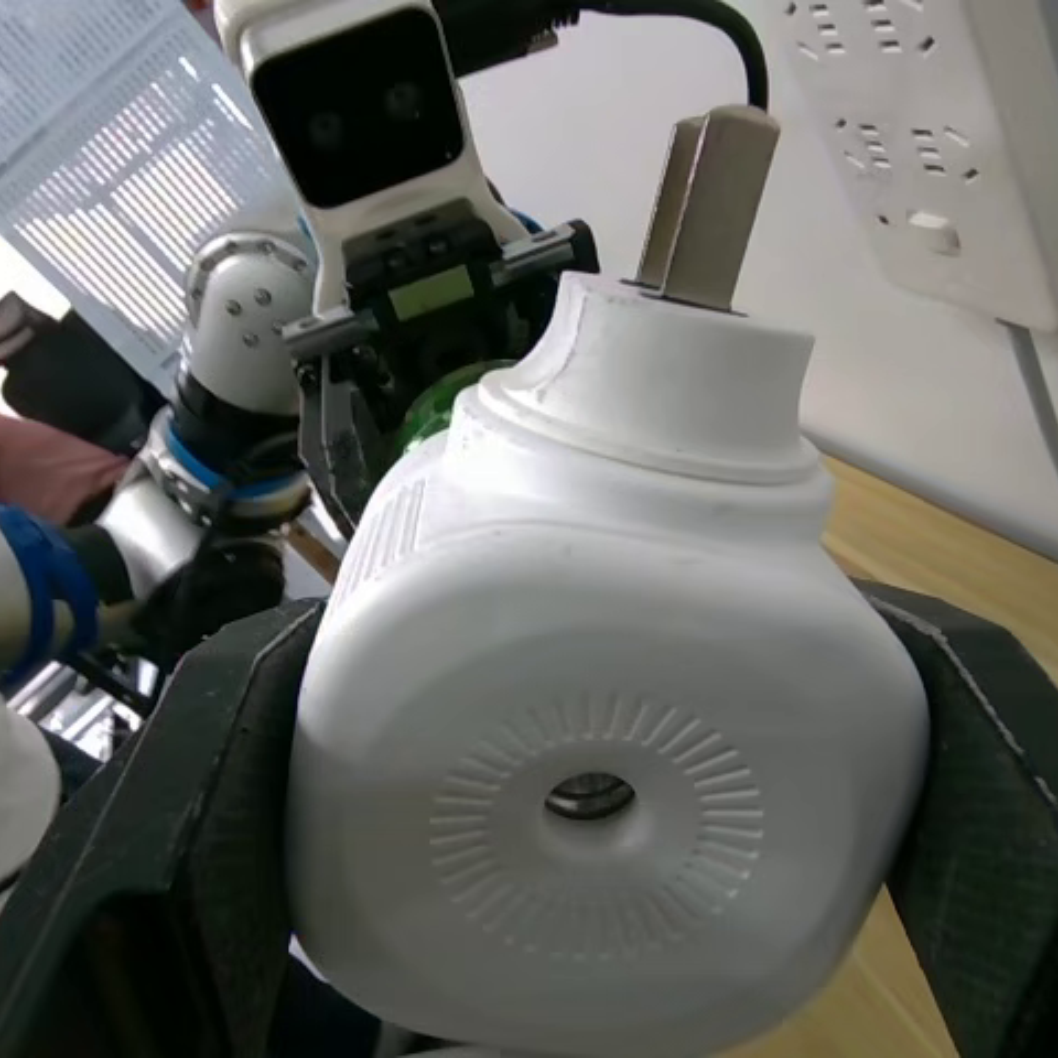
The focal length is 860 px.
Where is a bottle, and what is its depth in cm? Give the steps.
Location: (605, 770)
Edge pixels: (332, 604), (920, 769)
Apparent span = √((920 - 332)² + (769 - 604)²) = 611 px
Actual span ≈ 5.4 cm
Depth = focal length · actual span / apparent span = 860 · 5.4 / 611 = 7.6 cm
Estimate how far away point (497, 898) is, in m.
0.079
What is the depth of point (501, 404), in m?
0.080
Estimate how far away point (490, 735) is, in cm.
7.2
